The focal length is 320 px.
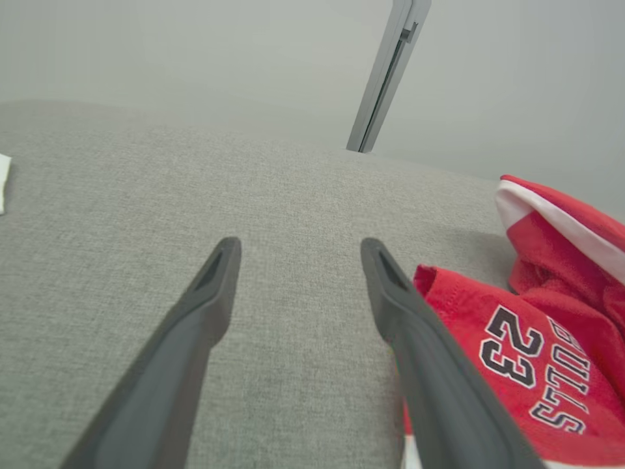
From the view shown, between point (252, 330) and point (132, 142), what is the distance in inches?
9.14

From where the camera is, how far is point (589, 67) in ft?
1.986

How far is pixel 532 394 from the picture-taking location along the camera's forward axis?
0.526ft

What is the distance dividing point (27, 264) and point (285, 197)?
0.571 feet

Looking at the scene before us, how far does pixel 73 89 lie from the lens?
2.047ft

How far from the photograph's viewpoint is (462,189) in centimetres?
36.0

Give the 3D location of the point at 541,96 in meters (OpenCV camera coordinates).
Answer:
(0.481, -0.289, 0.645)

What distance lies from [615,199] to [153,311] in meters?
1.072

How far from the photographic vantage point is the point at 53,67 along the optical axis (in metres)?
0.595

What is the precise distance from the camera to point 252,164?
12.02 inches

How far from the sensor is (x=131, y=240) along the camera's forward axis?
0.646 ft

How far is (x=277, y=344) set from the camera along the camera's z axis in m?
0.166

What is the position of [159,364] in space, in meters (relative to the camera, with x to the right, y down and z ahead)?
(-0.031, 0.027, 0.065)

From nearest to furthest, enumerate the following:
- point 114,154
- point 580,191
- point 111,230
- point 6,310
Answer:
point 6,310 → point 111,230 → point 114,154 → point 580,191

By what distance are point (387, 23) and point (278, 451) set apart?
65.0 centimetres

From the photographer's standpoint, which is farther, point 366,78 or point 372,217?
point 366,78

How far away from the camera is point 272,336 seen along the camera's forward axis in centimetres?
16.9

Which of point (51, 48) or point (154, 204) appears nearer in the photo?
point (154, 204)

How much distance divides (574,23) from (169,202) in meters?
0.776

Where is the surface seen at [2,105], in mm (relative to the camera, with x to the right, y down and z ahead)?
(-335, -139, 321)

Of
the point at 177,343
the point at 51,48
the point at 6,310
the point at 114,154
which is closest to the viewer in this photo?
the point at 177,343

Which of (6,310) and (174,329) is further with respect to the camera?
(6,310)

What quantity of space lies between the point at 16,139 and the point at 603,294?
0.459 metres
